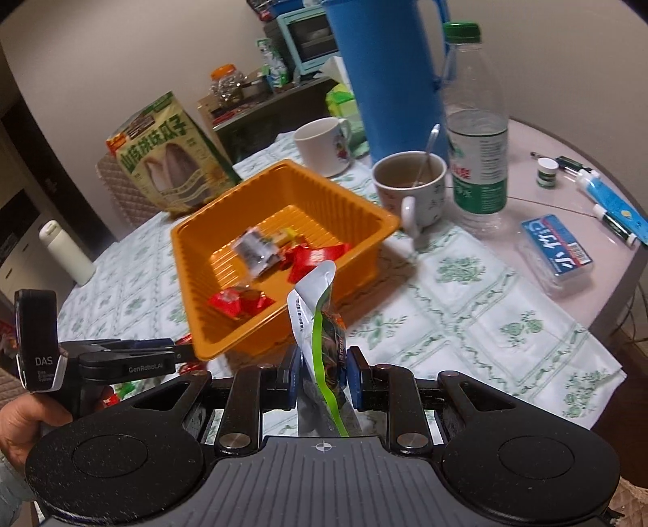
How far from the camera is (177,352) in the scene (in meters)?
0.264

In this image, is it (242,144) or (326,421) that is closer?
(326,421)

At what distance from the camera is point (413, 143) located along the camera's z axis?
0.376 meters

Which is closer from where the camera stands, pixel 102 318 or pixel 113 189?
pixel 102 318

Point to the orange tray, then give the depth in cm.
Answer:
(203, 337), 24.8 cm

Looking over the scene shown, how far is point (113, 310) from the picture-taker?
0.459 meters

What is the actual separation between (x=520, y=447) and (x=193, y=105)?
4.988 ft

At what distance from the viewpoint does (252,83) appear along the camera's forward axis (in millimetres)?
941

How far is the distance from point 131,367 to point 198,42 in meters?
1.429

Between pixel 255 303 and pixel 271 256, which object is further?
pixel 271 256

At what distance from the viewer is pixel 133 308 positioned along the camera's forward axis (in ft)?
1.426

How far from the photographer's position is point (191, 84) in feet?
3.528

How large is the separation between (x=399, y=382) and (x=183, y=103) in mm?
1486

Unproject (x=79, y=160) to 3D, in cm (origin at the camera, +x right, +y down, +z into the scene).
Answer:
(-118.2, -58.3, 102.7)

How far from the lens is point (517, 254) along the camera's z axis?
26.7cm

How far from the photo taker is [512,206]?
31.8 centimetres

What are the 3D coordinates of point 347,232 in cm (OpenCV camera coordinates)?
(2.8, -5.4, 34.3)

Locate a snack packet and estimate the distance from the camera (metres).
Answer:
(324, 337), 0.126 metres

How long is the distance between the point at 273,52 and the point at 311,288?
133.6 cm
